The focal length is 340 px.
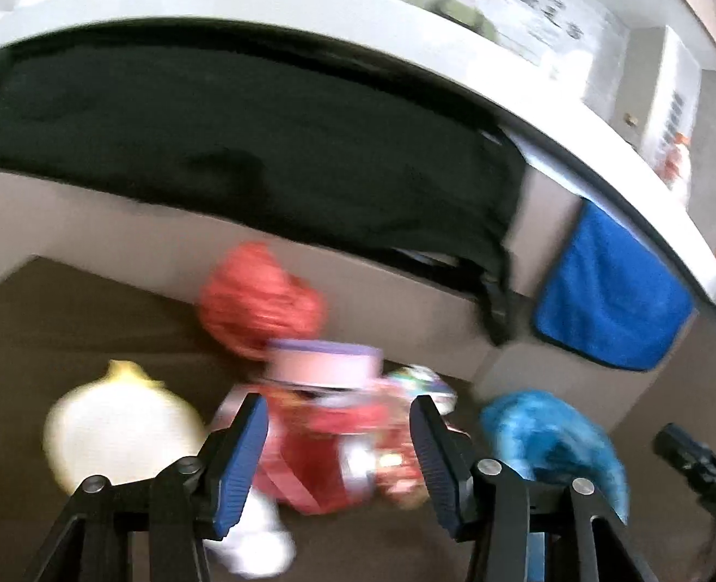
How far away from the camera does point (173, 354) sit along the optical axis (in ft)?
0.853

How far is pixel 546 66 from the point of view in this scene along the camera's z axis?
0.723 ft

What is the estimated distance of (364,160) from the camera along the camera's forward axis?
10.48 inches

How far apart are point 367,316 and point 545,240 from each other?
207 millimetres

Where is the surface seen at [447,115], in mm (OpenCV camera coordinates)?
(79, -153, 256)

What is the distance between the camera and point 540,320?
1.123 feet

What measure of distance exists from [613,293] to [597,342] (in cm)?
7.3

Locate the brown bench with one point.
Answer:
(37, 326)

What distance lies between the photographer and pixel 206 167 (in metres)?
0.252

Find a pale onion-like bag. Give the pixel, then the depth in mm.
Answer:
(118, 430), 162 mm

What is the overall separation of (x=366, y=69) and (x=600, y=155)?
0.765 ft

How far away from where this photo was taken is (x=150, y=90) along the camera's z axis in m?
0.215

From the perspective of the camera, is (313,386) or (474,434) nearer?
(313,386)

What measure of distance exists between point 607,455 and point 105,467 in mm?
551

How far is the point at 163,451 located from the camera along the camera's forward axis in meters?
0.166

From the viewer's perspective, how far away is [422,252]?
1.046ft

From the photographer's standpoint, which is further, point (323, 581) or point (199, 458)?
point (323, 581)

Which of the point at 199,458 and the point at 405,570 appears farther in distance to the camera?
the point at 405,570

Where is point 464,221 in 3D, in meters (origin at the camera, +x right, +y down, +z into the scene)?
(0.097, -0.064, 0.291)
